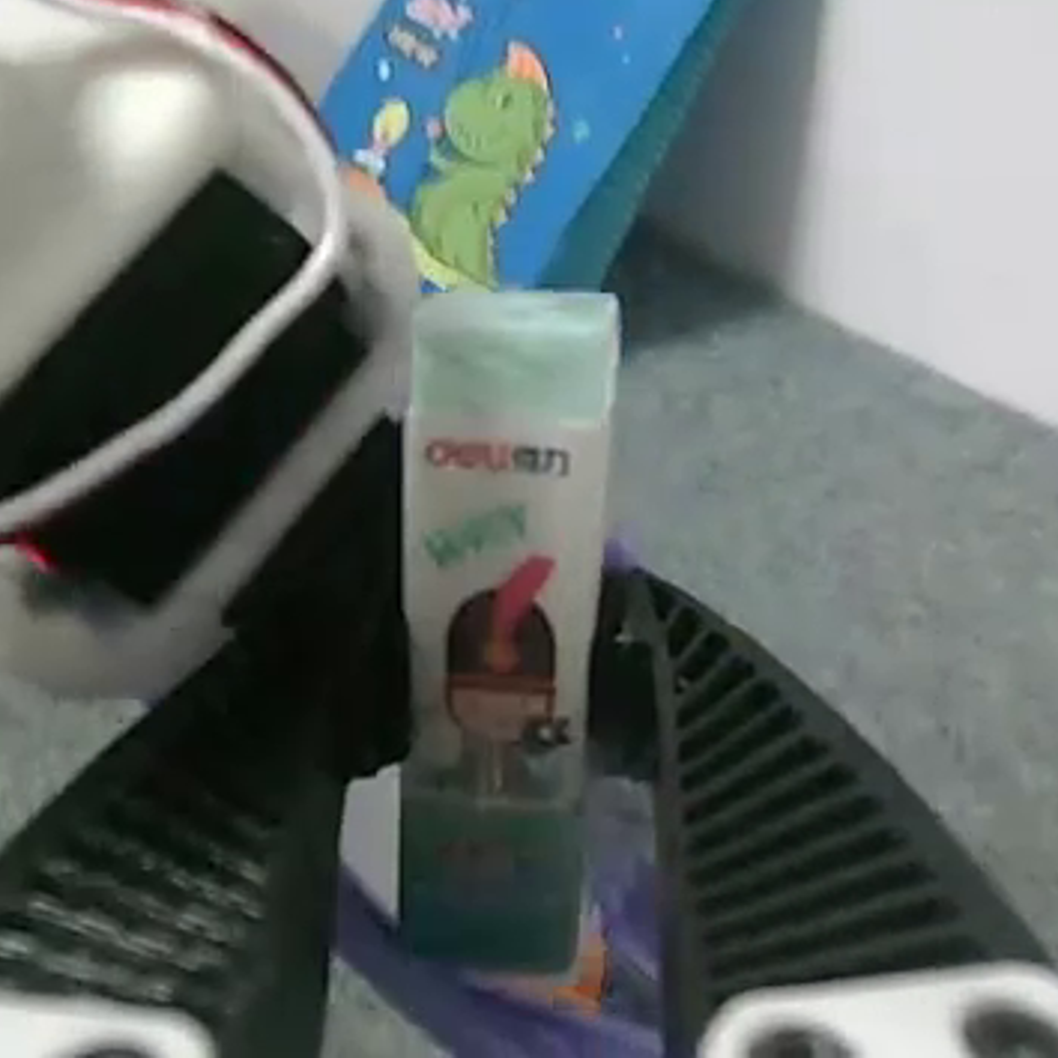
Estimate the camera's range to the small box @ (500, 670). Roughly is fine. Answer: Maybe 12 cm.
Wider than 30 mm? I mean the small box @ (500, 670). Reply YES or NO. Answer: NO
